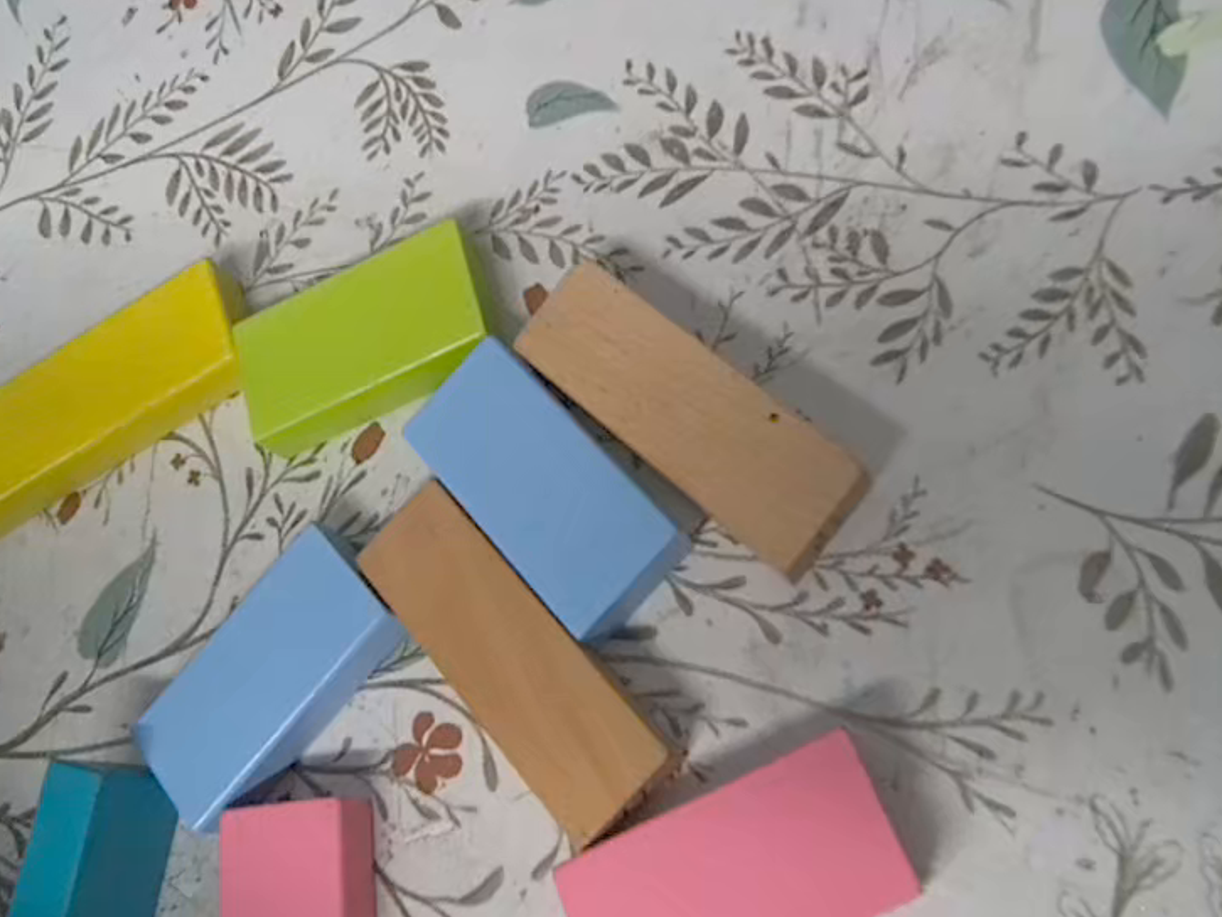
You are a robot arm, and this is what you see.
**Please work out how wide the plain tan block @ [546, 702] is. [cm] Just the number.**
2.5

**From where this photo was taken, how far away is the plain tan block @ [546, 702] in cm? Just the number.**
22.5

**The length of the plain tan block @ [546, 702] is what in cm? Just the number.**
7.5

**gripper aperture needed for the light blue block @ [310, 631] in cm? Just the number.**
3.2

**Quick one: depth of the light blue block @ [310, 631] in cm? Just the number.**
24.6

**Calculate the distance from the plain tan block @ [546, 702] to the yellow block @ [142, 371]. [cm] Just the number.**
13.0

**length the light blue block @ [310, 631] please
[cm] Just the number.**
6.0

